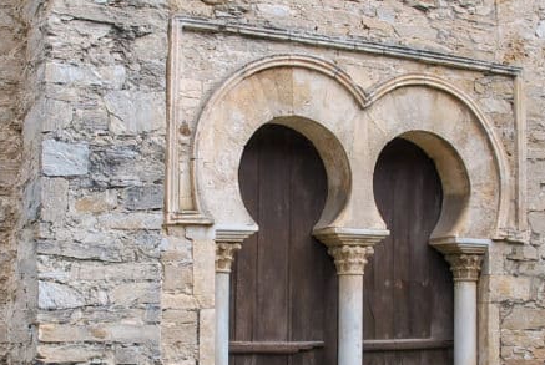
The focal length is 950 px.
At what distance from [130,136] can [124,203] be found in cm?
39

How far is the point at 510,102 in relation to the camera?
7584 mm

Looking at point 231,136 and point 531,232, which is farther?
point 531,232

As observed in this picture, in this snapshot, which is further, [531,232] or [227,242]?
[531,232]

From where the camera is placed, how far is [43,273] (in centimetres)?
507

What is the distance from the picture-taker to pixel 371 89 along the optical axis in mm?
6956

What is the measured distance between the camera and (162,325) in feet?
19.7

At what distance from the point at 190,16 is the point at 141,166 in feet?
4.52

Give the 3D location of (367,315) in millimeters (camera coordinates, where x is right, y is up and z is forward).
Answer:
(711, -1002, 7094)

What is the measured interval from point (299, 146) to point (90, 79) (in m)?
2.04

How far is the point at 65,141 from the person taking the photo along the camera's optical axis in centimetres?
523

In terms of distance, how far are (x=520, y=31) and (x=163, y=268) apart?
143 inches

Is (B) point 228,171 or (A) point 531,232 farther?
(A) point 531,232

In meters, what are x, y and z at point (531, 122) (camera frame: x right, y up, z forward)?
(2.09, 0.48, 7.66)

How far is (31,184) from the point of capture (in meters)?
5.32

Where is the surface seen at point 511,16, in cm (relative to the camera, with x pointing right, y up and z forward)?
(193, 133, 771)

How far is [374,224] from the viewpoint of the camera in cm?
681

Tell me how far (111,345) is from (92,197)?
82 cm

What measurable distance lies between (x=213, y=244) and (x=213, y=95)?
0.99 metres

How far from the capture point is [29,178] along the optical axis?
540cm

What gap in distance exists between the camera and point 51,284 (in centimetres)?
508
